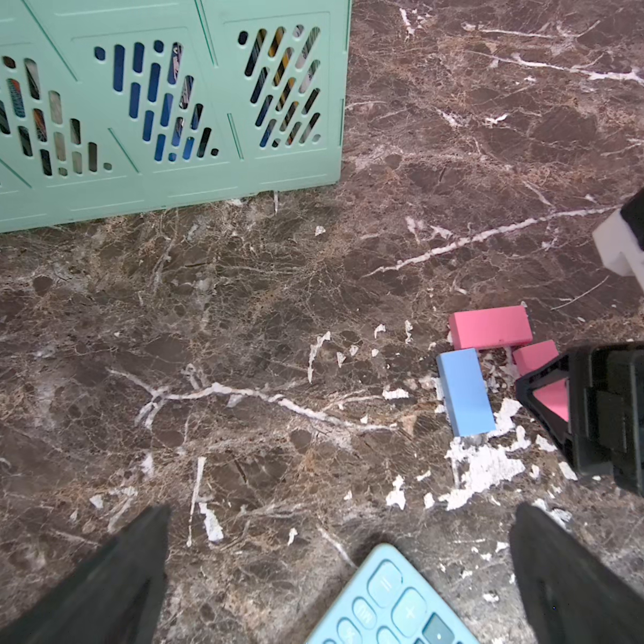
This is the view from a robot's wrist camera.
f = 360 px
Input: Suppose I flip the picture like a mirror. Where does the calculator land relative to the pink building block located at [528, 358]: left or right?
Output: Right
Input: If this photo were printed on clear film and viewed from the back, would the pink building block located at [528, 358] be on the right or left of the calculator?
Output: Left
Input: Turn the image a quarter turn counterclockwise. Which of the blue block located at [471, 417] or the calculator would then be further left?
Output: The blue block
